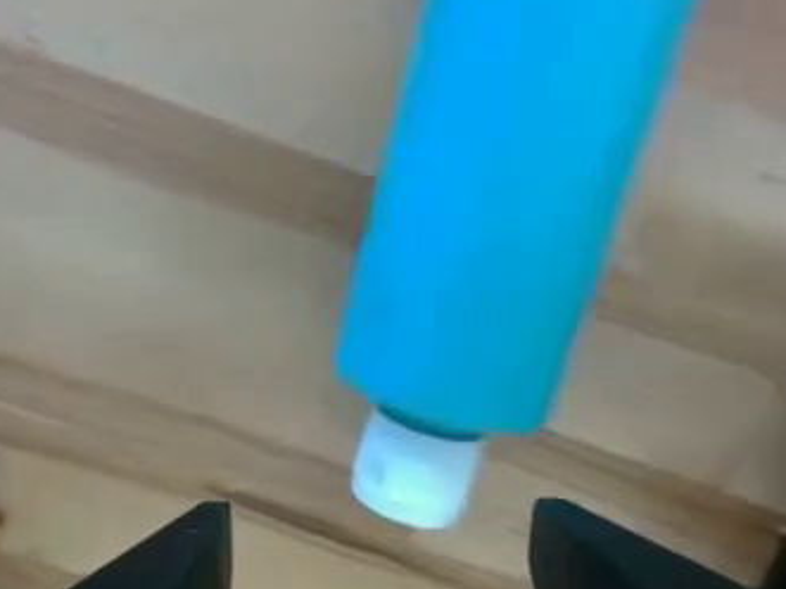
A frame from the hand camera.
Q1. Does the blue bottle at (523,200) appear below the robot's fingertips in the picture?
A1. no

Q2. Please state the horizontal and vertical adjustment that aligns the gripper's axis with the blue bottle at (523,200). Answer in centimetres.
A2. 2.5 centimetres right and 4.1 centimetres up

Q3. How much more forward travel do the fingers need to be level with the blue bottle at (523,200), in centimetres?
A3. approx. 5.0 centimetres

